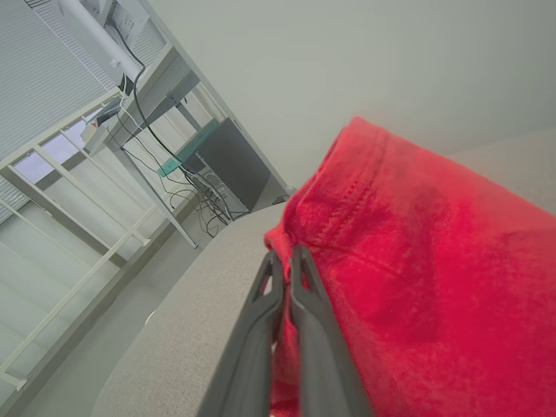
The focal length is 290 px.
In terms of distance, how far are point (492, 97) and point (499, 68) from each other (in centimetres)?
5.0

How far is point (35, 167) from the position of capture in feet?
6.596

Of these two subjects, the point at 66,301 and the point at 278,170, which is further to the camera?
the point at 66,301

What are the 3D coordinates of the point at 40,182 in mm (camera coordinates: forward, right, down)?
(2012, -1663, -180)

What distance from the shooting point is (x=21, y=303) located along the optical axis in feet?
5.811

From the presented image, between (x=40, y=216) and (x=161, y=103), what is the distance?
59.55 inches

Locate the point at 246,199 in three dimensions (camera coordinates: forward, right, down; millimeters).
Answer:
(1748, -193, -51)

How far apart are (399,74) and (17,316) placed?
2.424 metres

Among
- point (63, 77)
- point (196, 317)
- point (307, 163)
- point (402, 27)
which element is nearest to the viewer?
point (196, 317)

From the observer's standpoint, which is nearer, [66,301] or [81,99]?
[66,301]

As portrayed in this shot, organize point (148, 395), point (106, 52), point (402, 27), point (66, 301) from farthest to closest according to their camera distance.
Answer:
1. point (66, 301)
2. point (106, 52)
3. point (402, 27)
4. point (148, 395)

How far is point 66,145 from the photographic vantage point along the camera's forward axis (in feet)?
7.184

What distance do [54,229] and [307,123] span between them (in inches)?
83.03

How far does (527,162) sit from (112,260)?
252.6 centimetres

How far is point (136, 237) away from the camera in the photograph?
236.4cm

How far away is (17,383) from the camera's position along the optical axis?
1571 millimetres

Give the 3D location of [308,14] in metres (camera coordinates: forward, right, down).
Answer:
(0.580, 0.060, -0.376)

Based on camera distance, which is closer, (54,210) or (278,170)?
(278,170)

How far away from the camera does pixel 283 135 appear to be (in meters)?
0.815

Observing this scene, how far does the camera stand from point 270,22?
2.045 feet

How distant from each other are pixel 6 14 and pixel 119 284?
202.7 cm

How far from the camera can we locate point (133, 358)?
445mm

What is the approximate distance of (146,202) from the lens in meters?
2.525
